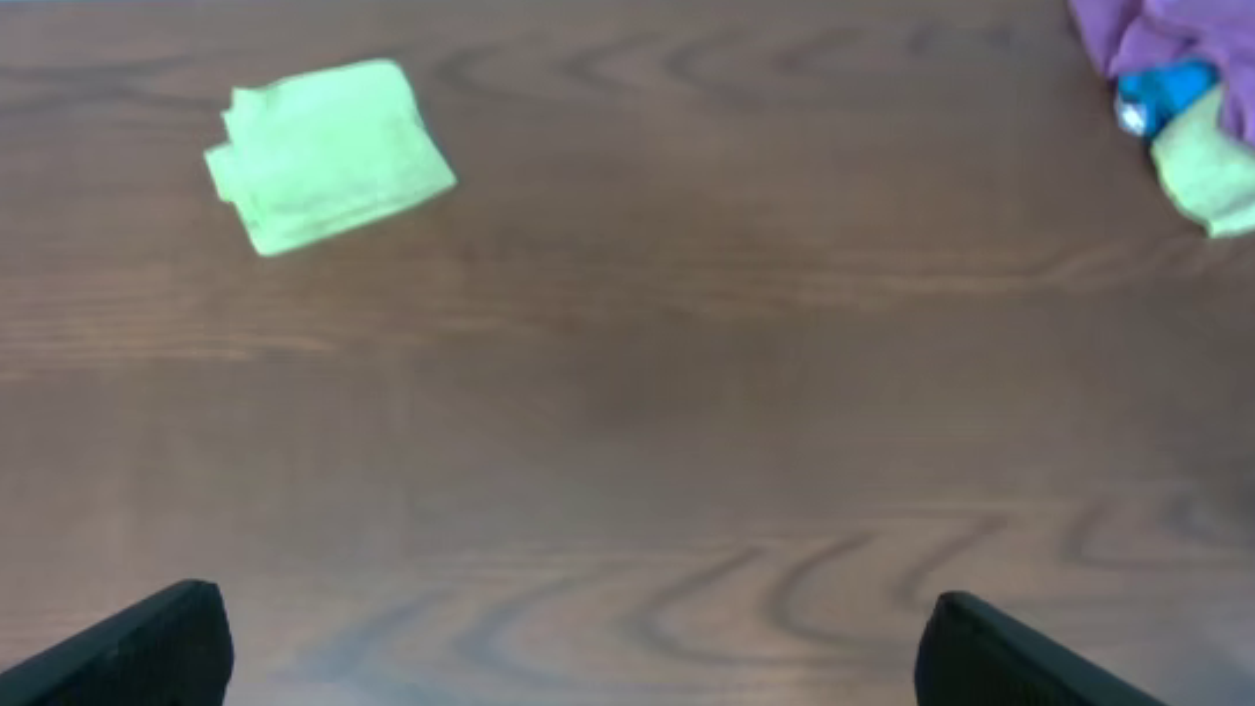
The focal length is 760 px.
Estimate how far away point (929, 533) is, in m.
0.551
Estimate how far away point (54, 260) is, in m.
0.565
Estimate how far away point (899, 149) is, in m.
0.670
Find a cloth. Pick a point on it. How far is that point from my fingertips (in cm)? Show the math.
Where the fingertips would meet: at (561, 626), depth: about 9.5 cm
Cloth: at (327, 160), depth: about 57.3 cm
Ahead = object depth - fingertip depth = 57.3 - 9.5 = 47.8 cm
Right of the fingertips: about -18.3 cm
Down from the fingertips: about -18.6 cm
Straight-line distance = sqrt(ahead^2 + right^2 + down^2) = sqrt(47.8^2 + (-18.3)^2 + (-18.6)^2) = 54.5 cm
